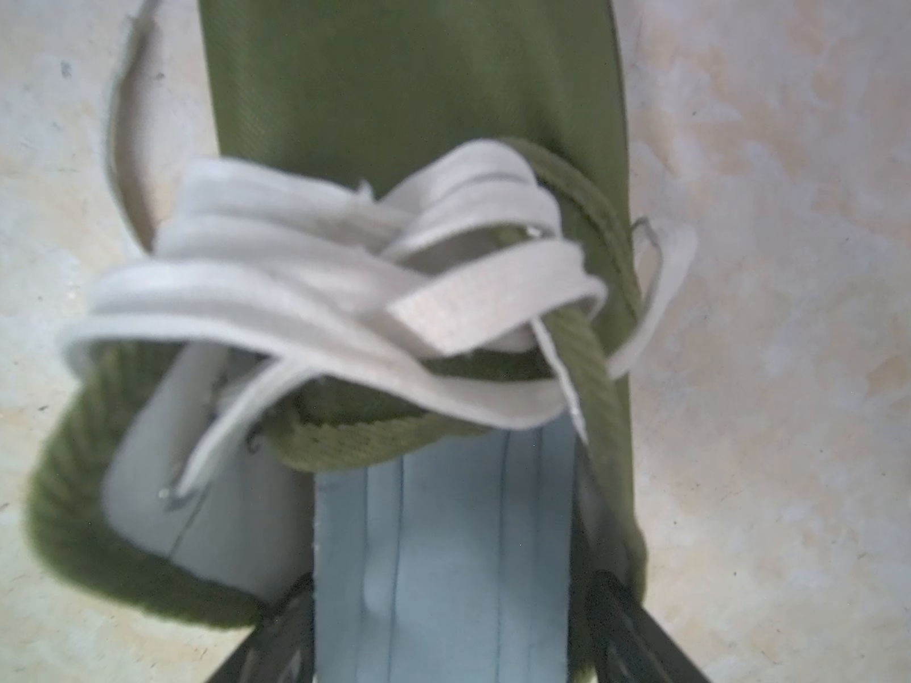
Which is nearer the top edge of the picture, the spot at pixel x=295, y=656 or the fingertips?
The fingertips are closer to the top edge than the spot at pixel x=295, y=656.
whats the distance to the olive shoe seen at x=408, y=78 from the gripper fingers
The olive shoe seen at x=408, y=78 is 0.123 meters away.
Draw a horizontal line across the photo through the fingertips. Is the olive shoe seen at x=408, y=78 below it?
No.
